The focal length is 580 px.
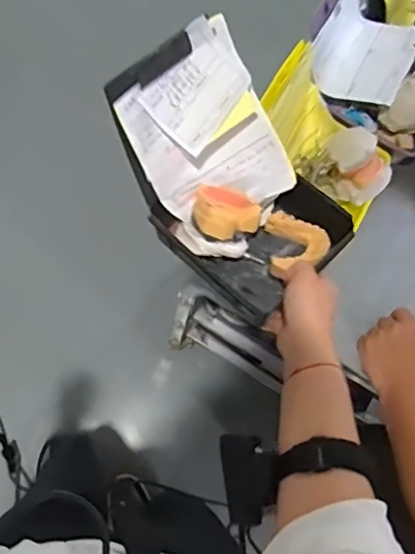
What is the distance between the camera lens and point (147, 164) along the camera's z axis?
587 mm

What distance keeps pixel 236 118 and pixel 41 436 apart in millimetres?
1048

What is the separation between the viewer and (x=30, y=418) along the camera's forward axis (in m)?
1.390

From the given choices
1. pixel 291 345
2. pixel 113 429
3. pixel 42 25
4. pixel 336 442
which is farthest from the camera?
pixel 42 25

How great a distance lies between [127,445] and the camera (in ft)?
4.605

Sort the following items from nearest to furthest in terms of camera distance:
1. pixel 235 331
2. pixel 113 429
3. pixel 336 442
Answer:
1. pixel 336 442
2. pixel 235 331
3. pixel 113 429

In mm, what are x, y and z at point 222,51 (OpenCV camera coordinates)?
(15, -226, 578)

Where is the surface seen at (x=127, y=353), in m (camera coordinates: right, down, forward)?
(-0.202, 0.192, 1.440)

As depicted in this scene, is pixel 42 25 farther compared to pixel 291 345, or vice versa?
pixel 42 25

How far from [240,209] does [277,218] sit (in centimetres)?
6.6

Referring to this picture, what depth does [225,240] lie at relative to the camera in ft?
2.006

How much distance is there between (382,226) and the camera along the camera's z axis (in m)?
0.906

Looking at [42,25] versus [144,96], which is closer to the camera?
[144,96]

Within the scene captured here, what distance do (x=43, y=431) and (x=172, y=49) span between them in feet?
3.566

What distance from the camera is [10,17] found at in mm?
1780

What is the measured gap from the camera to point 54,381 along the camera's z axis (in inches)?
55.93

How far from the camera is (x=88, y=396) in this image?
4.666ft

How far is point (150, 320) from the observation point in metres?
1.441

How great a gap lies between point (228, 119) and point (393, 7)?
544mm

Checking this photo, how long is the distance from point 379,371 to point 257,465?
27.6 centimetres

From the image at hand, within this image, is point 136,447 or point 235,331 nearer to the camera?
point 235,331

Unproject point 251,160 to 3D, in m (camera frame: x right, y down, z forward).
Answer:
(0.049, -0.130, 0.644)

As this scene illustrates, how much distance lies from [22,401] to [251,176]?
3.272ft
